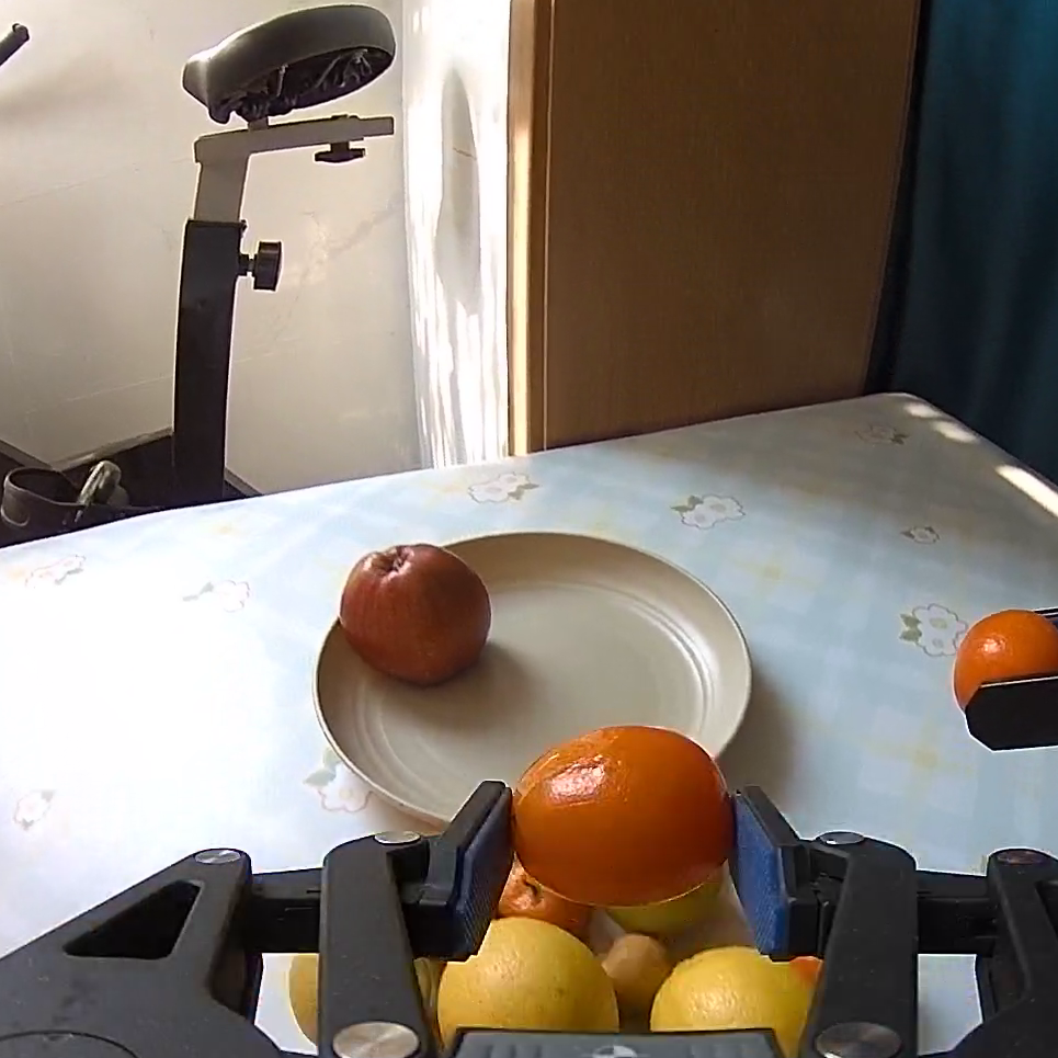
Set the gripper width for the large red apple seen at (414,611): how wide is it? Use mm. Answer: approx. 69 mm
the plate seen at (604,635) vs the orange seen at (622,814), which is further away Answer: the plate
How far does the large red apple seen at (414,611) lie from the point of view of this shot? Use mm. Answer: approx. 350 mm
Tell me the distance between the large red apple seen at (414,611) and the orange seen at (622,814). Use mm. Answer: approx. 232 mm
